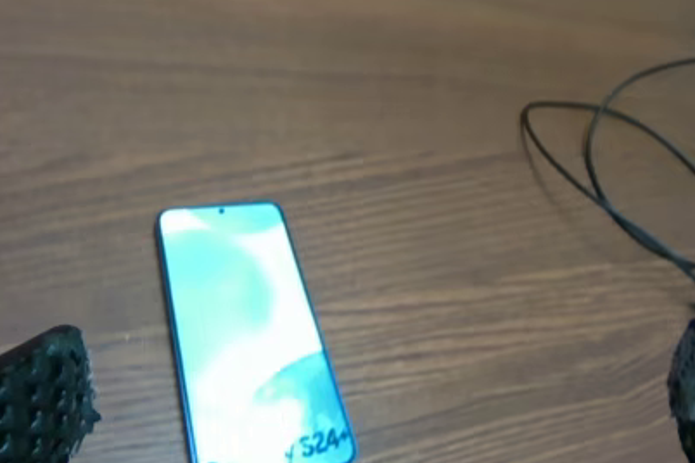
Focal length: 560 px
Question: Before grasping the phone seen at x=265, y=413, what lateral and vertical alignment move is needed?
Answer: Slide 1.8 inches to the left and 6.1 inches down.

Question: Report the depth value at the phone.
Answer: Close to 10.5 inches.

